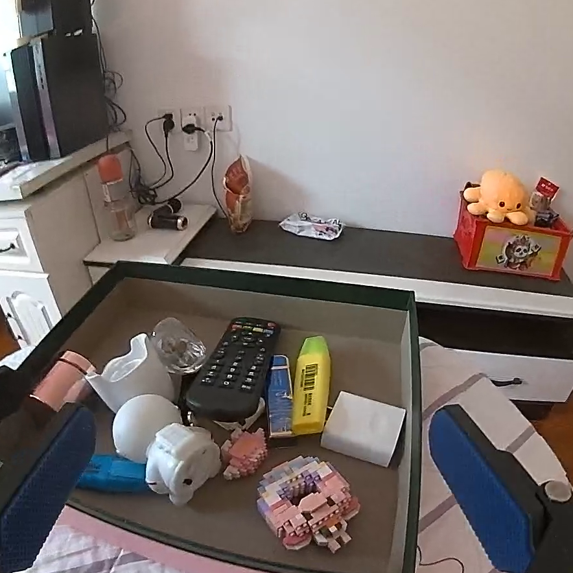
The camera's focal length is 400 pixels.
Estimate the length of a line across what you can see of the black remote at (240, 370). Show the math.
Physical span ≈ 4.4 cm
Opposite edges: (207, 360), (267, 378)
Span in pixels = √((267 − 207)² + (378 − 360)²) = 63 px
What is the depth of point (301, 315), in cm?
35.7
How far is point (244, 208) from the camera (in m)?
1.23
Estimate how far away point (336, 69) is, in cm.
100.8
